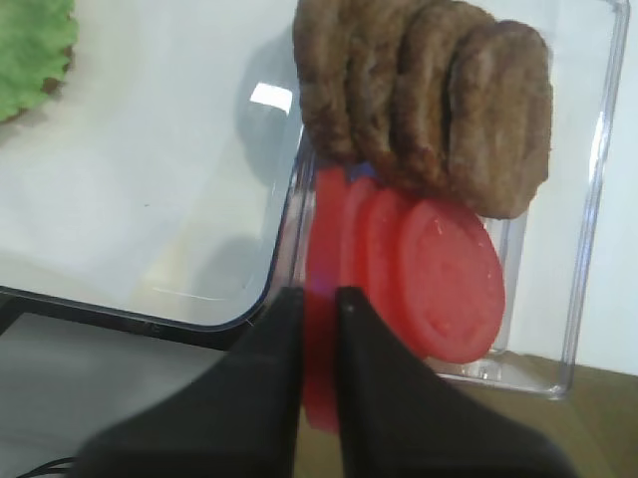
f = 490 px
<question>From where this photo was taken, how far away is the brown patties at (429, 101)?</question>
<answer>It's about 20 centimeters away.</answer>
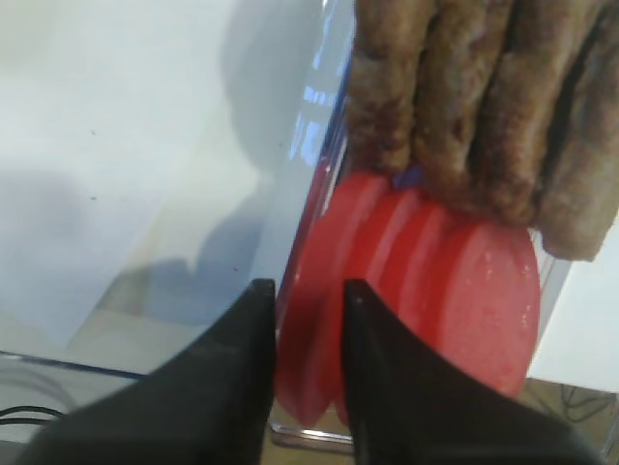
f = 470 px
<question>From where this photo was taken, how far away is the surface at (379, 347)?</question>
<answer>It's about 8 centimeters away.</answer>
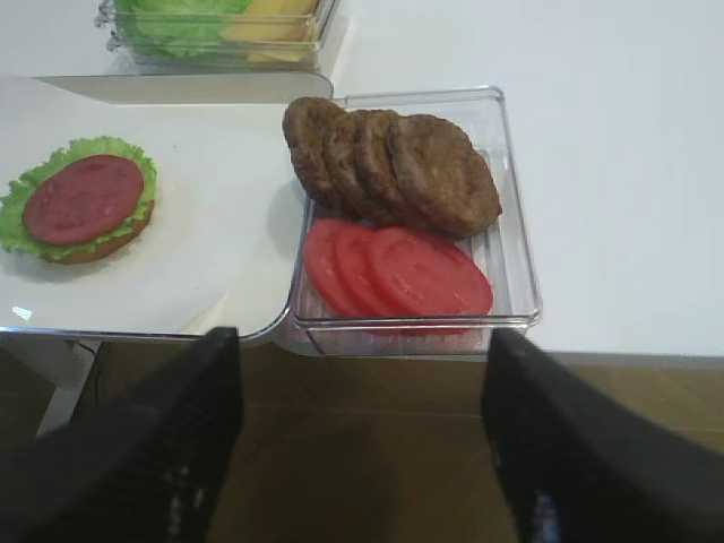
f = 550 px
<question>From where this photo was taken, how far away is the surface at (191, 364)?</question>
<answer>It's about 10 centimeters away.</answer>
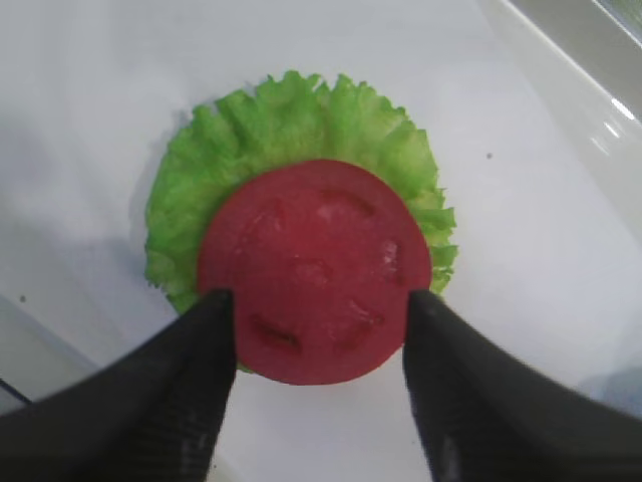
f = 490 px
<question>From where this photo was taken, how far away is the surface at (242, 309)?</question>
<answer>It's about 17 centimeters away.</answer>
